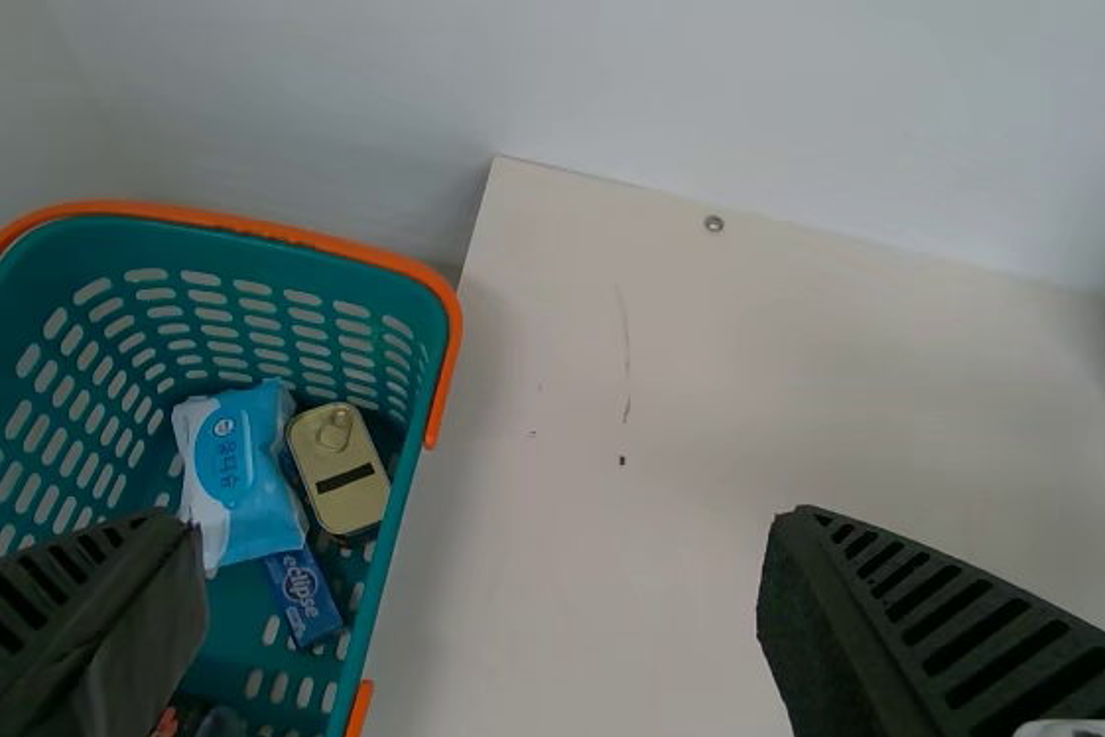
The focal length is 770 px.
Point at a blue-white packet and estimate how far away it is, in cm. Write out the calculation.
Pixel: (241, 501)
Endpoints: (229, 390), (246, 559)
Span in the image = sqrt((246 - 229)^2 + (559 - 390)^2) = 170 px
True span: about 12.7 cm
Depth = focal length * true span / span in the image = 770 * 12.7 / 170 = 57.5 cm
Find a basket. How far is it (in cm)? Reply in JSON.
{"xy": [105, 314], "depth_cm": 50.7}
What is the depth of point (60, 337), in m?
0.474
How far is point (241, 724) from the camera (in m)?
0.491
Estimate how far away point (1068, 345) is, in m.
0.566
